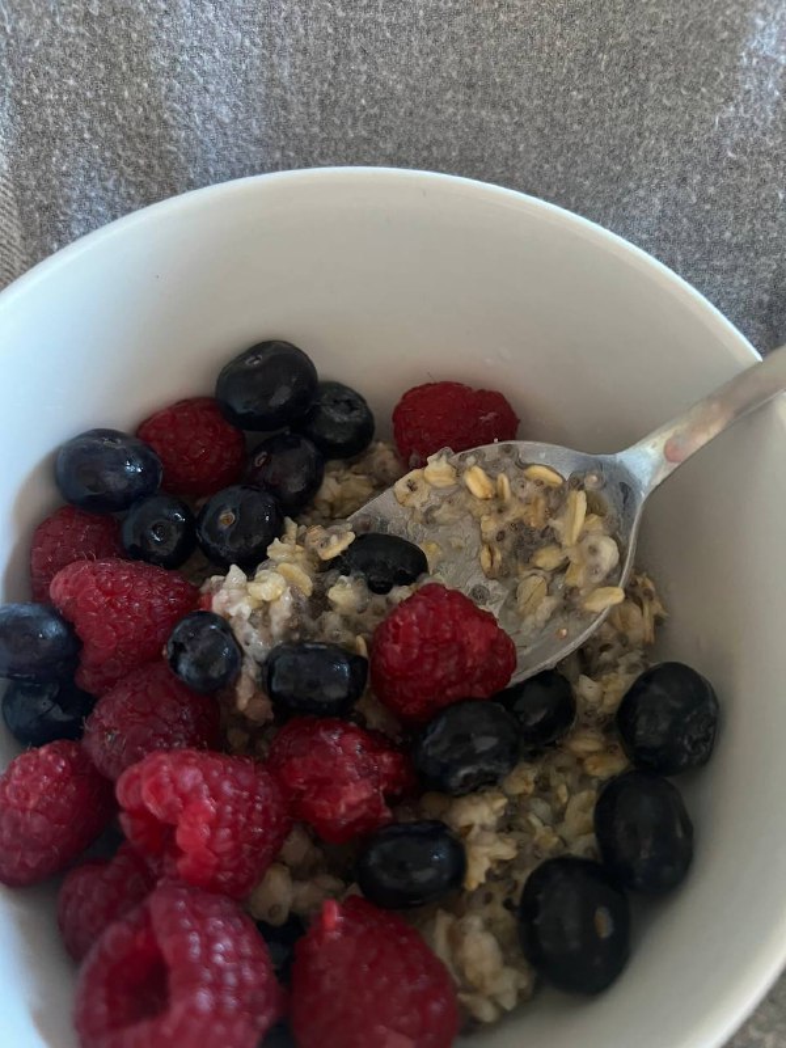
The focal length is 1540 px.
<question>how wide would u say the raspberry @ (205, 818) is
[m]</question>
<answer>0.022 metres</answer>
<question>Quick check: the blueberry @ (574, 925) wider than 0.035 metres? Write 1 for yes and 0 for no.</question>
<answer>0</answer>
